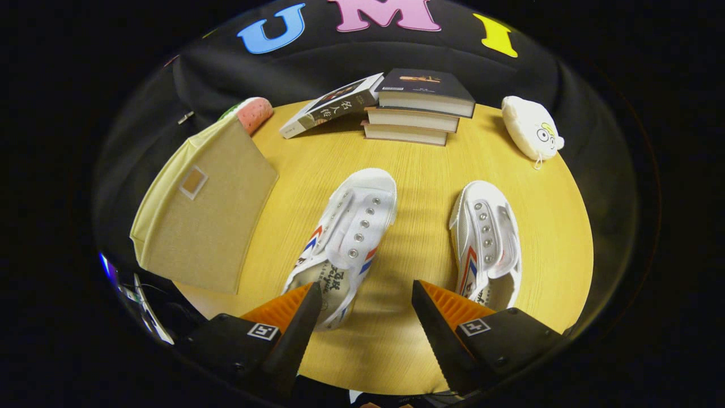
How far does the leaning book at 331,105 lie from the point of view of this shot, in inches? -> 11.7 inches
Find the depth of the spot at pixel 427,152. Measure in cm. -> 31.6 centimetres
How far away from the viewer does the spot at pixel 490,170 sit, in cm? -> 27.2 centimetres
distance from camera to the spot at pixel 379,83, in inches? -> 11.2 inches
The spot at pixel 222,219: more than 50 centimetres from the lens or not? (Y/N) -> N
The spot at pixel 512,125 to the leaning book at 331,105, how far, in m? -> 0.380 metres
